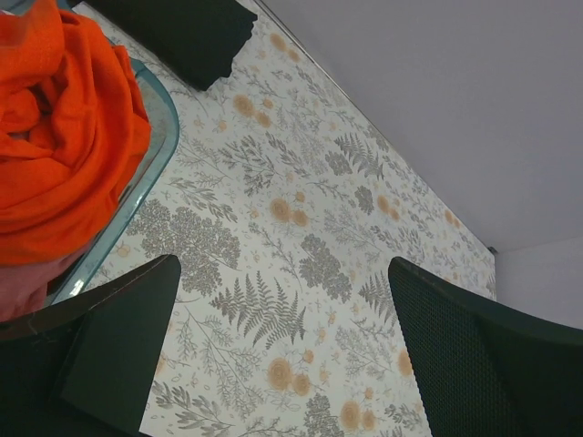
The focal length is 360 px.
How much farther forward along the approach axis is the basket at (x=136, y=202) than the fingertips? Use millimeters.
146 mm
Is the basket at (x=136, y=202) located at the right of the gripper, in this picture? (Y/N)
N
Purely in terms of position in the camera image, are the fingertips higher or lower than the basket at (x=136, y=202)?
lower
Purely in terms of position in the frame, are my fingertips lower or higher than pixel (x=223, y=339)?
higher
